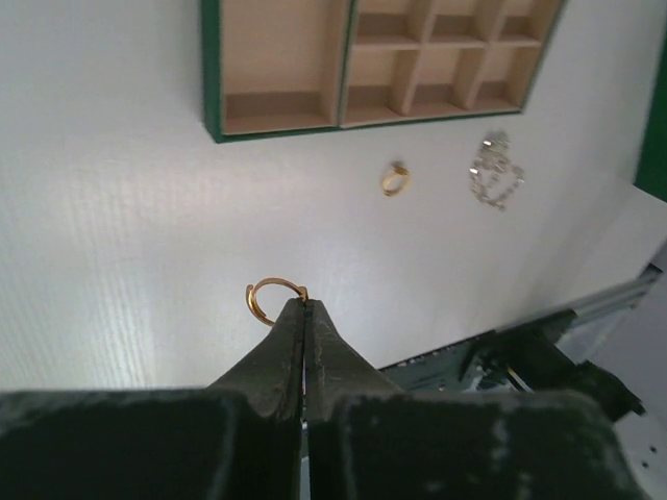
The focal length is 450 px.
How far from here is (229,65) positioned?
215mm

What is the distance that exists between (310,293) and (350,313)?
5.9cm

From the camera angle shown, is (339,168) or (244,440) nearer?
(244,440)

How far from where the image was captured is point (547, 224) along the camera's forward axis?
1.559ft

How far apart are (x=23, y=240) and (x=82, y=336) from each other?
8.0 cm

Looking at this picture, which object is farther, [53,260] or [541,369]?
[541,369]

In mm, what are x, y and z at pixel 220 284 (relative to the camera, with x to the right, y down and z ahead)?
(-78, 24, 303)

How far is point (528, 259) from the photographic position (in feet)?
1.655

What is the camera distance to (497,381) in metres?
0.605

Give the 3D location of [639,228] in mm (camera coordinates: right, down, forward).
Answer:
(401, -28, 606)

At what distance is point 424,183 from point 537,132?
0.366ft

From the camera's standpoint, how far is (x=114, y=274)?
256 mm

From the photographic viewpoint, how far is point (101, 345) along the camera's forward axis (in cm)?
28.2

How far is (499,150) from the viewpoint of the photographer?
36.3 cm

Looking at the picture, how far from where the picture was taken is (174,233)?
26.0cm

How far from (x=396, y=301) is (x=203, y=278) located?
19.8 cm

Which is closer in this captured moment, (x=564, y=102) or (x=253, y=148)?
(x=253, y=148)
